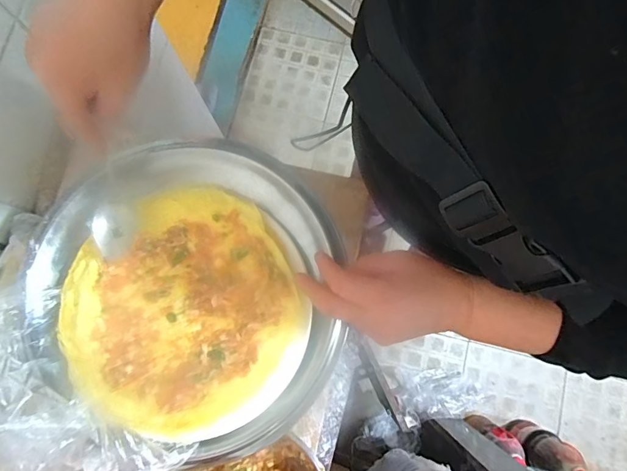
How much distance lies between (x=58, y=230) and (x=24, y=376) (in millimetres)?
136

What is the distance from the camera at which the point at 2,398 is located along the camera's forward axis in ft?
1.080

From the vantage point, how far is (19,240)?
1.581ft

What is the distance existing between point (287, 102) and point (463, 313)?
117.9 cm

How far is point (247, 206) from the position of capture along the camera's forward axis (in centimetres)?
39.8

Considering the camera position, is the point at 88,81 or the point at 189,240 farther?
the point at 189,240

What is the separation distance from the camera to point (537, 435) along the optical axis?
1053 mm

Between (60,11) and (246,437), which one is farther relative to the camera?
(246,437)

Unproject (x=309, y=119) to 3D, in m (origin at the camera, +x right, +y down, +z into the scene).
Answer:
(-0.013, -0.389, 1.352)

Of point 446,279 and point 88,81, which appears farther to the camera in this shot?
point 446,279

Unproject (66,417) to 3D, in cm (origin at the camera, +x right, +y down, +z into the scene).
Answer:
(-19.5, 14.3, 32.0)

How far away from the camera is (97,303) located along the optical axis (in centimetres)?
38.4

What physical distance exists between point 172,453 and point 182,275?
0.157 meters

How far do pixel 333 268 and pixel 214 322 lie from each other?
0.450 feet

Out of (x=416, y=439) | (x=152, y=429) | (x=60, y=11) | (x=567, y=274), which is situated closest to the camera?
(x=567, y=274)

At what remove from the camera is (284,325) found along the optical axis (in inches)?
14.89

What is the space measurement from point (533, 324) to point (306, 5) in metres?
1.414

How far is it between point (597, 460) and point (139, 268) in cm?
138.3

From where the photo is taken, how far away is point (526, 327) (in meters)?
0.312

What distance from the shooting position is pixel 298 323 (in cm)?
38.0

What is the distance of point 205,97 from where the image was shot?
133.1 cm

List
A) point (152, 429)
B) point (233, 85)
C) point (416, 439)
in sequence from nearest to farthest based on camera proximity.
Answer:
1. point (152, 429)
2. point (416, 439)
3. point (233, 85)

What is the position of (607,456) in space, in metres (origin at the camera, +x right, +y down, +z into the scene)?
(0.844, 0.634, 1.162)
